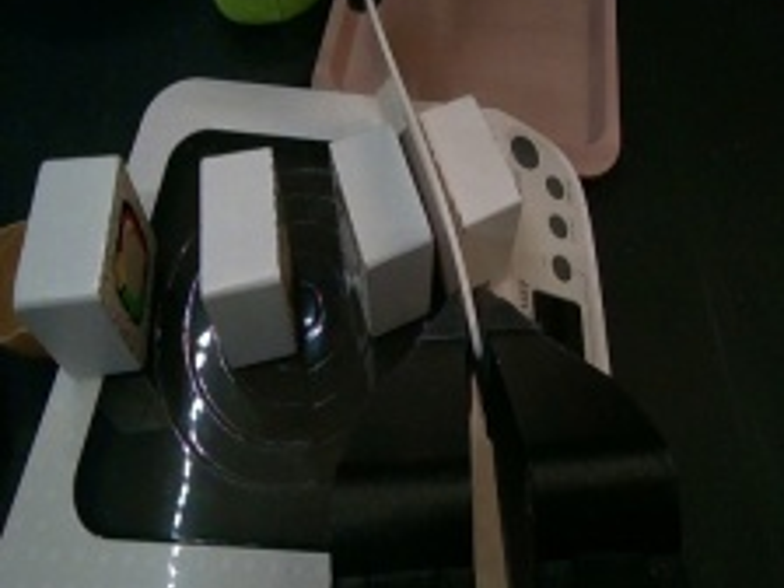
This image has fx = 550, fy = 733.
Estimate, in the real 3D scene, the distance from the sushi roll near (264, 250) to the kitchen scale near (145, 565). Round it. -> Roughly 7 centimetres
1 centimetre: is the sushi roll wider than that? Reply YES or NO. -> YES
